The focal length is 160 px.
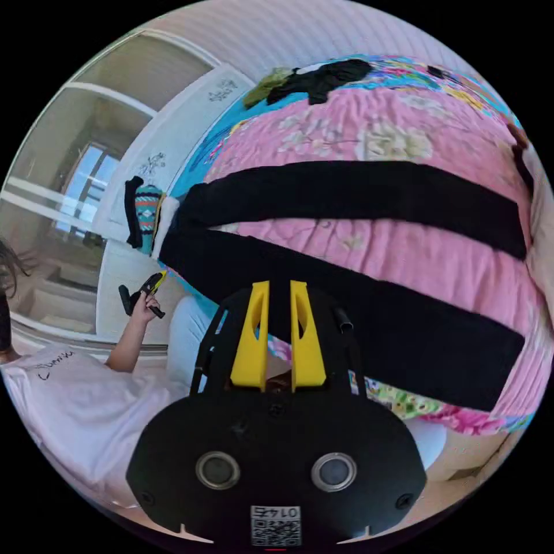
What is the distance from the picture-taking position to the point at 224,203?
421mm

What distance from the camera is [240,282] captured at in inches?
13.56

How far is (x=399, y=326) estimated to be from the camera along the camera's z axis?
176 millimetres

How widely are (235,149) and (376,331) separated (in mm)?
806

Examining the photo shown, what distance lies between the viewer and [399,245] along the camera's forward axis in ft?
0.63

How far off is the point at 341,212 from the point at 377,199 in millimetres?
64

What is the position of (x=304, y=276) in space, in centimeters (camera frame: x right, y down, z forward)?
(4.6, -1.1, 26.9)

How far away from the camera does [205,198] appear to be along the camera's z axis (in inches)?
20.20

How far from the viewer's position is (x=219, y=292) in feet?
1.26

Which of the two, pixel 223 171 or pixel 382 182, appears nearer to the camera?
pixel 382 182

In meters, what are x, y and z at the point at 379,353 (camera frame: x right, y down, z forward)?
(0.139, 0.095, 0.184)

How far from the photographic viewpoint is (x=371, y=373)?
0.605ft

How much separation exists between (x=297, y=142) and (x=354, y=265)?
40.2 centimetres

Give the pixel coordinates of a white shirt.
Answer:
[70,399]

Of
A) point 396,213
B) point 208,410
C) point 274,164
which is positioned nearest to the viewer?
point 208,410

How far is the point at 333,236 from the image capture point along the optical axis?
0.848 feet

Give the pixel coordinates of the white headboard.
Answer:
[191, 122]

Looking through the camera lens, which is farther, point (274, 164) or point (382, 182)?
point (274, 164)

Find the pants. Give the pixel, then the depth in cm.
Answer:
[358,193], 22.8 cm

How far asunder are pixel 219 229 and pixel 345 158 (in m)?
0.38
